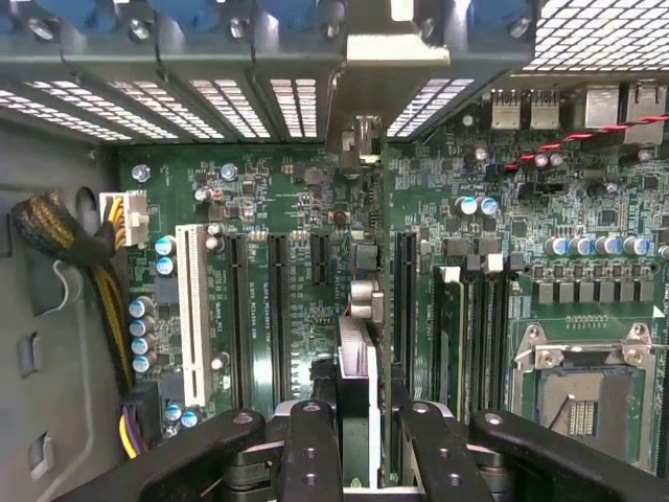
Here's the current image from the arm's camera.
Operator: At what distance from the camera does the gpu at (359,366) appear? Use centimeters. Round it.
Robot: Somewhere near 12 centimeters.
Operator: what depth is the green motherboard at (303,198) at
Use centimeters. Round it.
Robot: Depth: 20 centimeters.
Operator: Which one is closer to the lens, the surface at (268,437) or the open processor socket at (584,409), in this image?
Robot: Should be the surface at (268,437).
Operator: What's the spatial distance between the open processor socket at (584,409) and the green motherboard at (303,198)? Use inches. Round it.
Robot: It's about 7 inches.
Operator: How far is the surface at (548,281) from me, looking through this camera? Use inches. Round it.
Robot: Close to 8 inches.
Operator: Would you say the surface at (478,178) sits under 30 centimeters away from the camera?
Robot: yes
